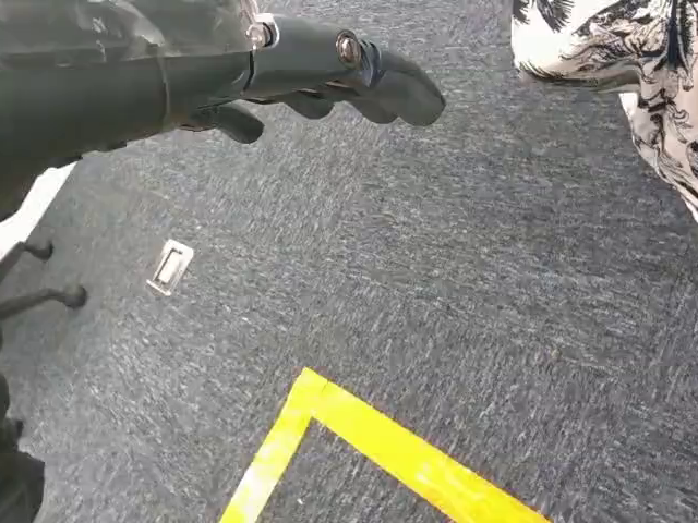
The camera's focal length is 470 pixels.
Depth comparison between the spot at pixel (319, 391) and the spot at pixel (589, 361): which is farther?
spot at pixel (319, 391)

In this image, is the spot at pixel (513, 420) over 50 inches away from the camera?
no

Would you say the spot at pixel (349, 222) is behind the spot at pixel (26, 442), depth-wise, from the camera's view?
no

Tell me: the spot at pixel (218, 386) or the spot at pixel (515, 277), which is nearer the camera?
spot at pixel (515, 277)

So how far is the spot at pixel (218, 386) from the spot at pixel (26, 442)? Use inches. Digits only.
27.3

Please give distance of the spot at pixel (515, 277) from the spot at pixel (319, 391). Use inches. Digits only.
12.9

